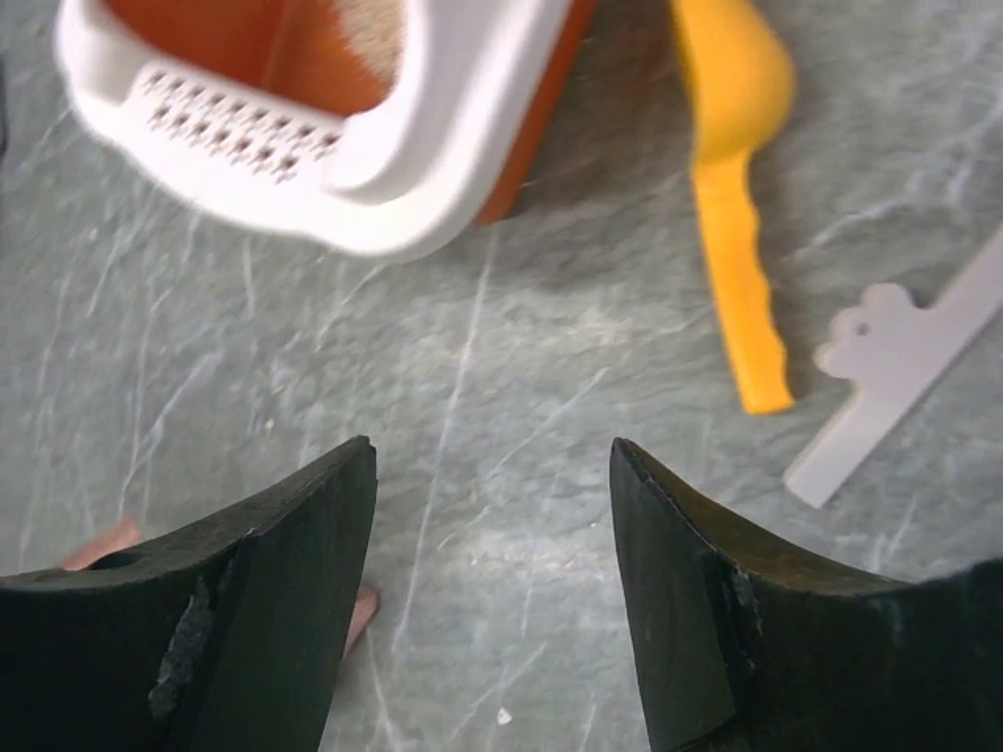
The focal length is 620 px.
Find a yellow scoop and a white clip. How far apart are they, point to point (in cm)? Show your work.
Yellow scoop: at (737, 63), depth ≈ 24.4 cm
White clip: at (889, 345), depth ≈ 26.9 cm
Offset in the image plane ≈ 13.5 cm
Depth offset = 26.9 - 24.4 = 2.5 cm
Total distance = √(offset in the image plane² + depth offset²) = √(13.5² + 2.5²) = 13.7 cm
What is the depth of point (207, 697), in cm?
7.0
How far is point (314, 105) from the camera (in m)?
0.401
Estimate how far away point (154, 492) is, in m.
0.487
